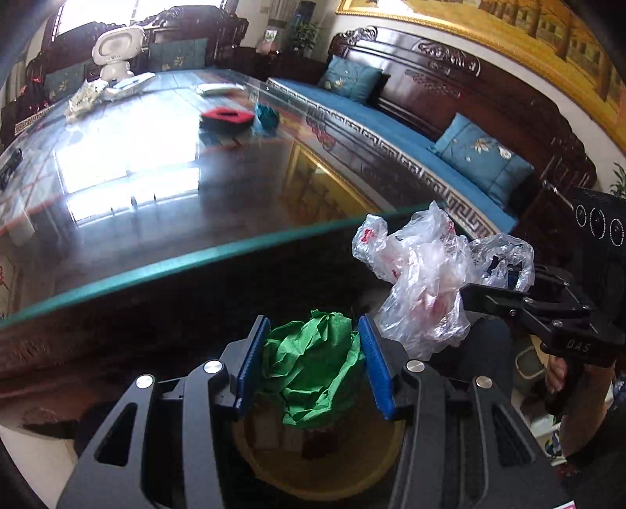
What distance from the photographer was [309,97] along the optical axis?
1.08 meters

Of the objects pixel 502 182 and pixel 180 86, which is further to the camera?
pixel 502 182

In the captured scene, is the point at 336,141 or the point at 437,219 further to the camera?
the point at 336,141

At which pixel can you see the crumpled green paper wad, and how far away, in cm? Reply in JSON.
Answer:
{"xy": [313, 368], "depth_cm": 9.9}

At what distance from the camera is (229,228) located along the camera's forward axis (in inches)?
7.29

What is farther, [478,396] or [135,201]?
[135,201]

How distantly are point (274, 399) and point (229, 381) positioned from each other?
1.51 inches

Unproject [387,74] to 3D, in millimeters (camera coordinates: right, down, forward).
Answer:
(509, -1291, 1229)

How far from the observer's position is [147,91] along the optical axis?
441 millimetres

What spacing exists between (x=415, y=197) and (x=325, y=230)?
0.20 meters

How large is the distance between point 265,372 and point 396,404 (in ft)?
0.20

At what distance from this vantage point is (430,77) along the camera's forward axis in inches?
39.82

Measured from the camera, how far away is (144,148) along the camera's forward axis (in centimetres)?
23.4

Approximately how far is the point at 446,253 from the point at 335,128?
0.43 meters

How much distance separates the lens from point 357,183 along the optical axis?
0.30 meters

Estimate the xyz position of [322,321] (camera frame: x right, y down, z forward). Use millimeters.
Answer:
(4, 28, 110)

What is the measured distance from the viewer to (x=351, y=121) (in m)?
0.93

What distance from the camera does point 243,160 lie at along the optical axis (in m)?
0.27

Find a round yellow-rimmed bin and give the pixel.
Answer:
[321, 466]
